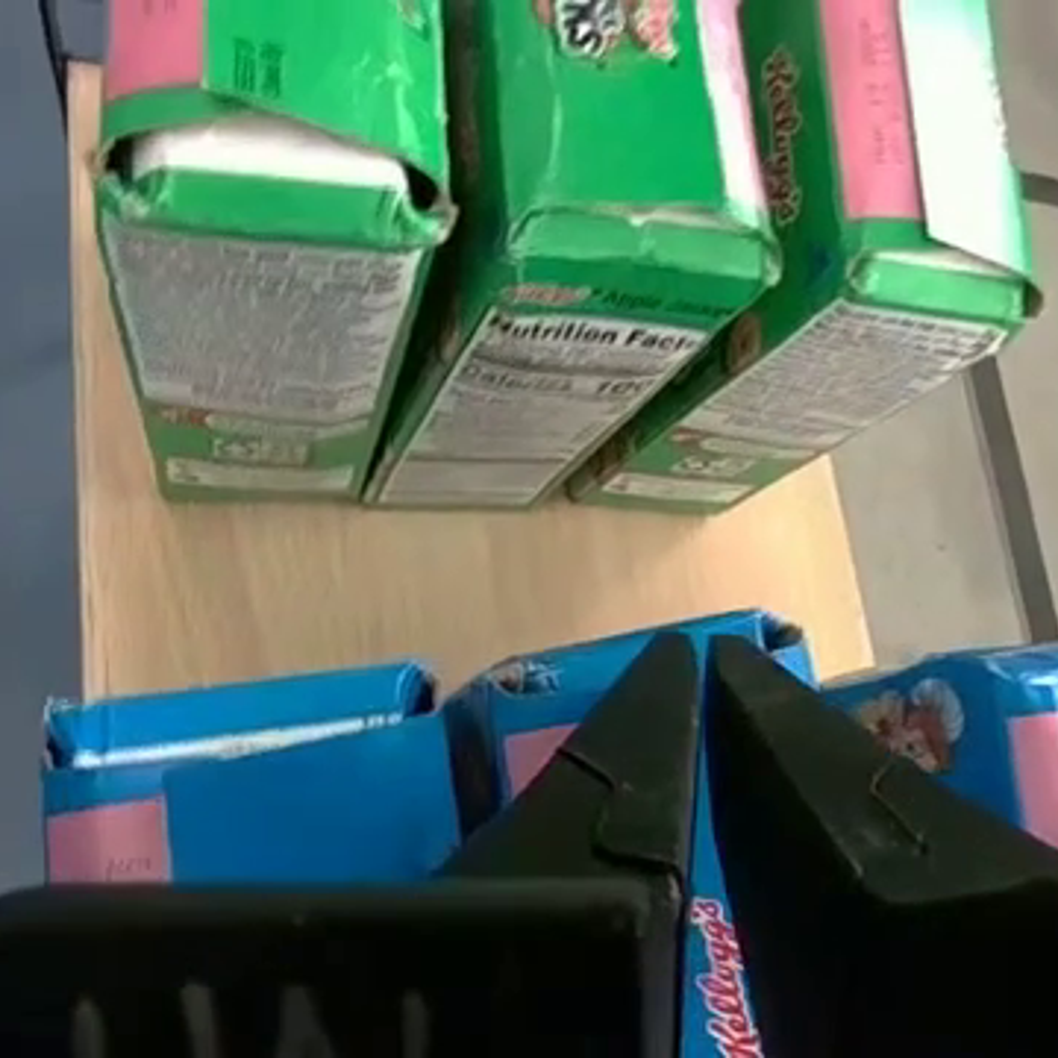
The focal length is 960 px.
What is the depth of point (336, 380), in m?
0.156
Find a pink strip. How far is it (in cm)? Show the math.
Location: (889, 151)
Edges: (832, 114), (905, 105)
Span in pixels = sqrt((905 - 832)**2 + (114 - 105)**2) = 74 px
Actual span ~ 1.2 cm
Distance = focal length * actual span / span in pixels = 960 * 1.2 / 74 = 15.6 cm
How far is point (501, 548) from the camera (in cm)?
23.6
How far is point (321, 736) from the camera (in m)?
0.093
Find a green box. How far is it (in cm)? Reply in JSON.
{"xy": [615, 245], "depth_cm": 12.6}
